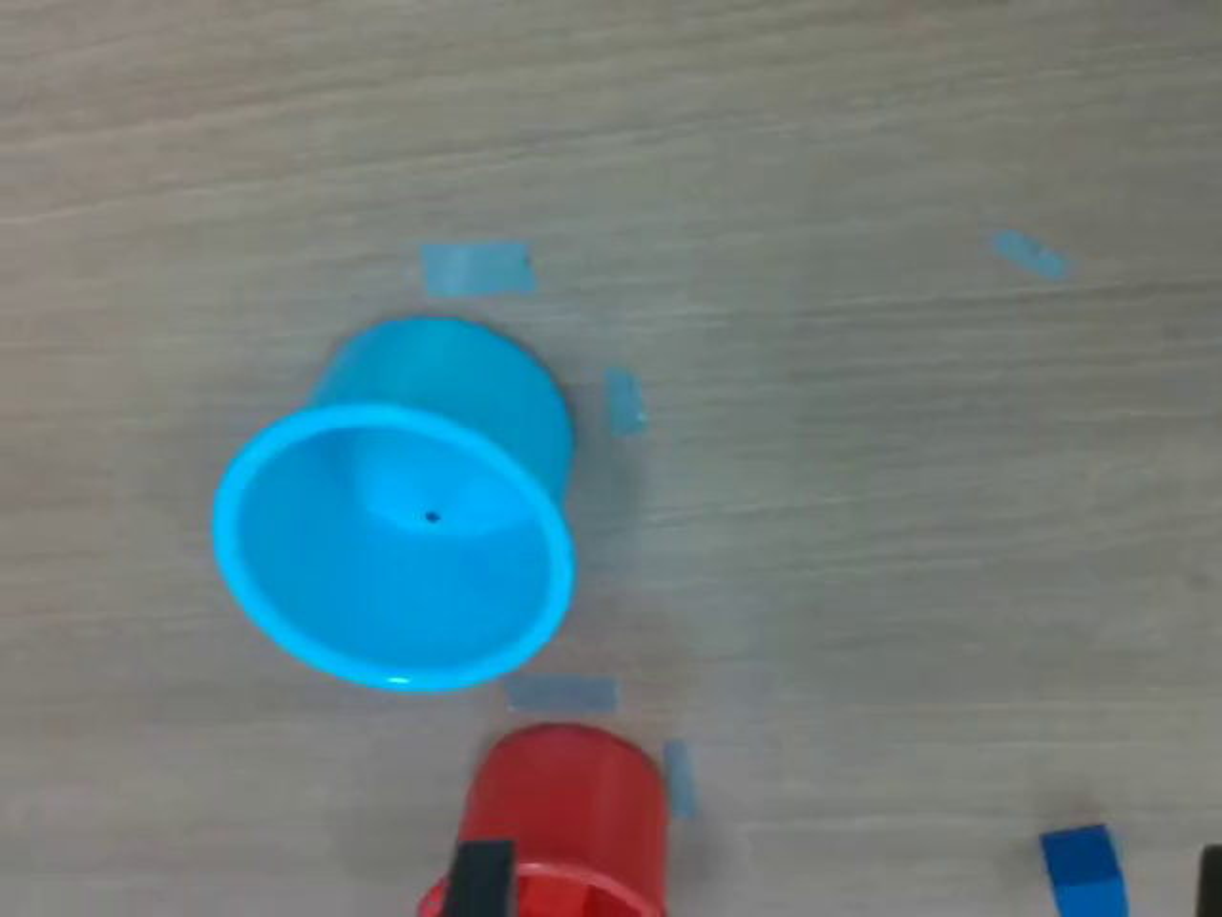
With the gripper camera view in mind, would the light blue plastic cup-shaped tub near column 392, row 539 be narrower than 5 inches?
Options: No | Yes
Yes
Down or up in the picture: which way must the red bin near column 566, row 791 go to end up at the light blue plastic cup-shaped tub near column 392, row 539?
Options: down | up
up
